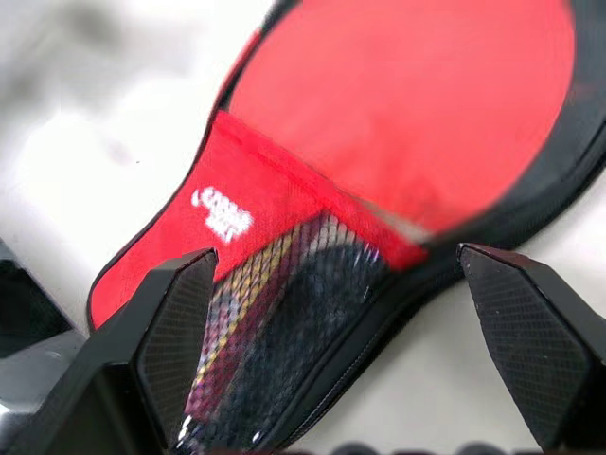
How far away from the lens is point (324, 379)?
139 mm

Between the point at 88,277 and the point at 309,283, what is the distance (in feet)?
0.471

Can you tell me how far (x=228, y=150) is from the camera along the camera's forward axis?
180mm

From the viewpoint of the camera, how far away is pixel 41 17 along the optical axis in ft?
1.090

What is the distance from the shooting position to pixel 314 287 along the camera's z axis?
0.145 meters

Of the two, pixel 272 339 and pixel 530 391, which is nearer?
pixel 530 391

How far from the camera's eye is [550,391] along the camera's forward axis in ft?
0.218

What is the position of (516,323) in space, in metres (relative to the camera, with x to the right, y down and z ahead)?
(0.046, 0.020, 0.077)

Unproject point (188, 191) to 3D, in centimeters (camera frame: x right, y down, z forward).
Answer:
(-5.3, -1.7, 18.3)

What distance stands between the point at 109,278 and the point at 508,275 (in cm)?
19.2

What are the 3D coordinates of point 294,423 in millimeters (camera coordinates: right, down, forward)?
(-1, 74, 139)

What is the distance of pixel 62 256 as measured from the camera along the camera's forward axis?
22.8 centimetres

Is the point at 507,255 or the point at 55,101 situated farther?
the point at 55,101

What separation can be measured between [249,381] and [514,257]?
0.350 ft

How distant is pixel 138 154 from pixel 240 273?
131 mm

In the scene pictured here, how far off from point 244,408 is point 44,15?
0.384 m

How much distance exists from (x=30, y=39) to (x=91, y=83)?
11.0 cm

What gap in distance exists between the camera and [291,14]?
205 mm

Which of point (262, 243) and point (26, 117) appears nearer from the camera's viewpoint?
point (262, 243)

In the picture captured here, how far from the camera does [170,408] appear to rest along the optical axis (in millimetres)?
69

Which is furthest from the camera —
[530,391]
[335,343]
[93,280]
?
[93,280]

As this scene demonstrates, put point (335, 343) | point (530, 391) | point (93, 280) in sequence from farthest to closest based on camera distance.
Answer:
point (93, 280), point (335, 343), point (530, 391)

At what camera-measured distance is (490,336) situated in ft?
0.288
